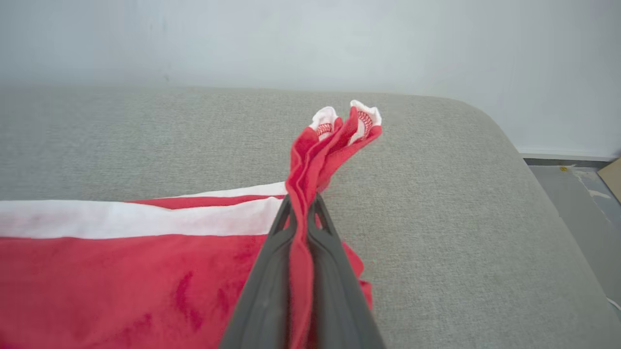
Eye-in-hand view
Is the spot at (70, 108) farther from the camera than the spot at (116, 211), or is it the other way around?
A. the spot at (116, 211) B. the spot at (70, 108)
B
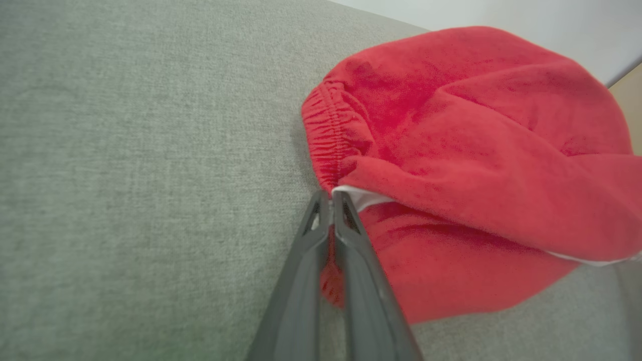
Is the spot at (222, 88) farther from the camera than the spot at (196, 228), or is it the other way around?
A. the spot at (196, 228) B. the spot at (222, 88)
B
